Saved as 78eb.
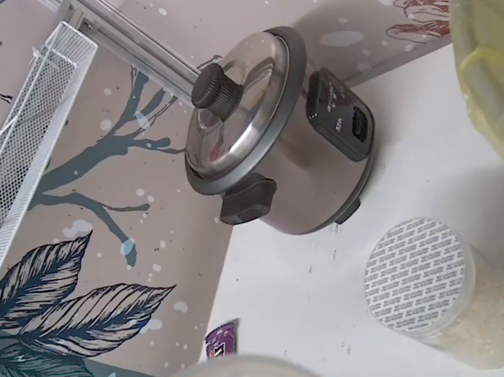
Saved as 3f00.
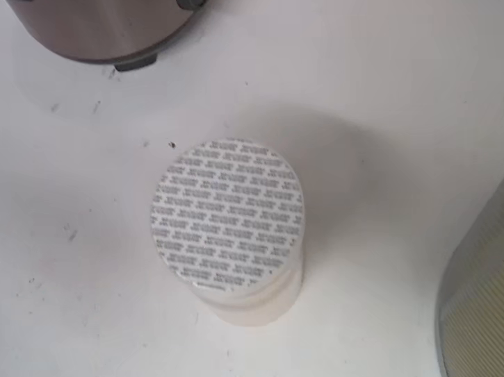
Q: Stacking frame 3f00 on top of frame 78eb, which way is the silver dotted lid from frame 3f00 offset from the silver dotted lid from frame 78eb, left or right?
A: left
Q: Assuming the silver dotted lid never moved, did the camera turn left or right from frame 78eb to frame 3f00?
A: right
